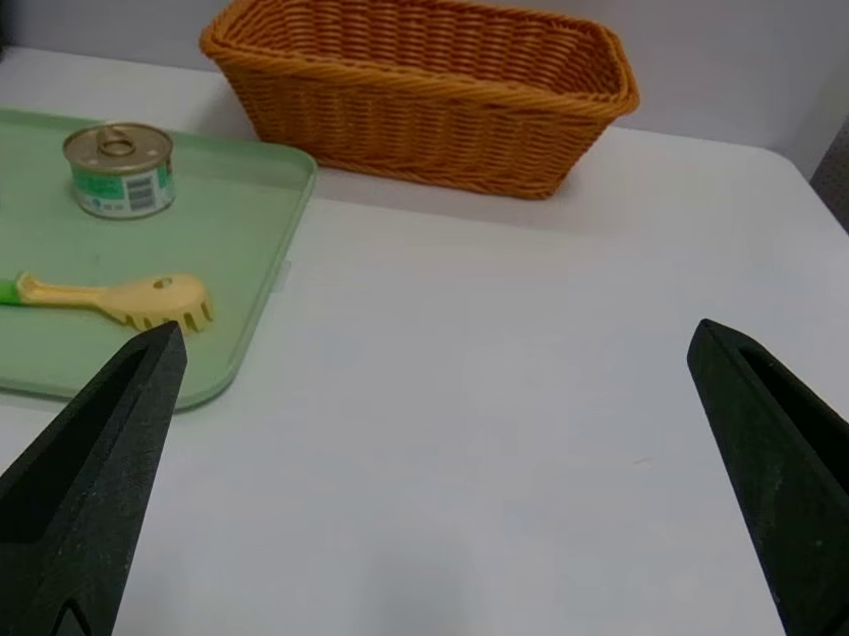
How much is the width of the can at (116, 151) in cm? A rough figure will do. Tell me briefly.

Looks like 6 centimetres.

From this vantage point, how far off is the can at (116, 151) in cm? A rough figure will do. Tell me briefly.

Maybe 41 centimetres.

